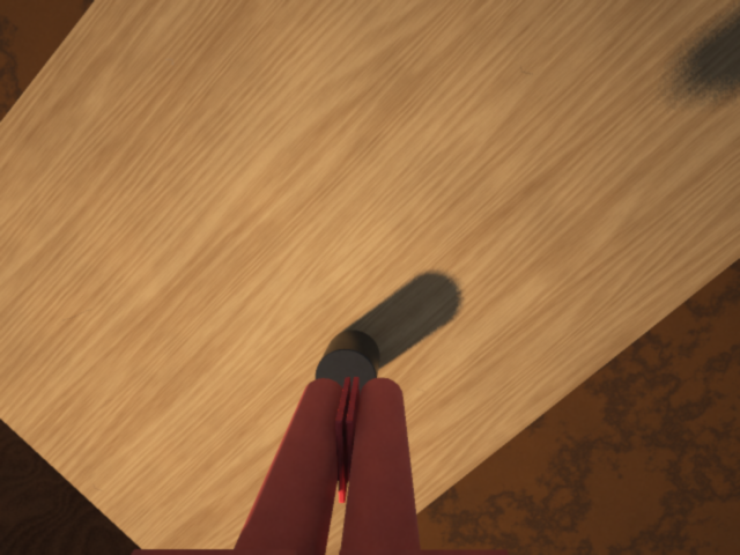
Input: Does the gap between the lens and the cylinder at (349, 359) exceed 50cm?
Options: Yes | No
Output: No
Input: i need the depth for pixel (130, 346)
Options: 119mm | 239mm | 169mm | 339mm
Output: 239mm
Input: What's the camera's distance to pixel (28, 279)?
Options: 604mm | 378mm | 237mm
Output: 237mm
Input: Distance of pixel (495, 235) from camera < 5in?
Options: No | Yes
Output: No
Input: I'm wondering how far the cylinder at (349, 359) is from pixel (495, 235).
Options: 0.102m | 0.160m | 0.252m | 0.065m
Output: 0.102m
